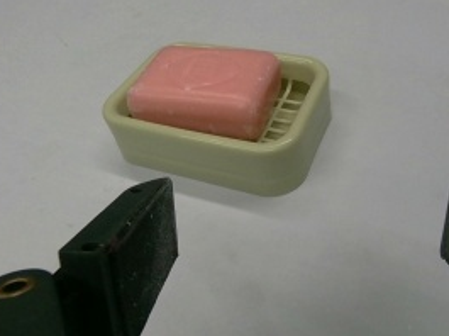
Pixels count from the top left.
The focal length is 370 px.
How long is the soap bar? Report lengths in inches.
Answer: 3.0
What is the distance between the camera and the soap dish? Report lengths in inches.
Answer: 7.3
